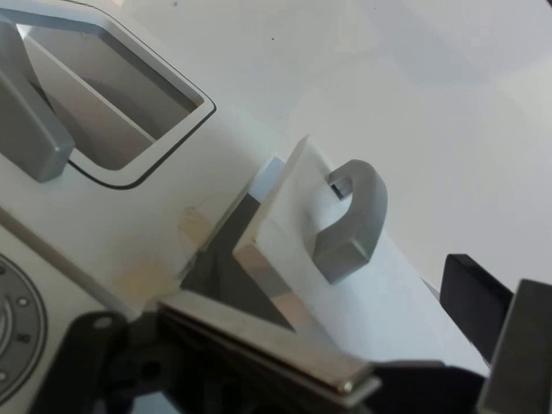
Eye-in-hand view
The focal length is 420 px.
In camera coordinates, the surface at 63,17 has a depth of 0.305 m.
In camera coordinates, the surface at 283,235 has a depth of 0.162 m.
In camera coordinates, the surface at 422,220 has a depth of 0.477 m.
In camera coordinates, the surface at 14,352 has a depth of 0.110 m.
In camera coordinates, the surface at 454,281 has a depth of 0.153 m.
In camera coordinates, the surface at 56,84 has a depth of 0.267 m.
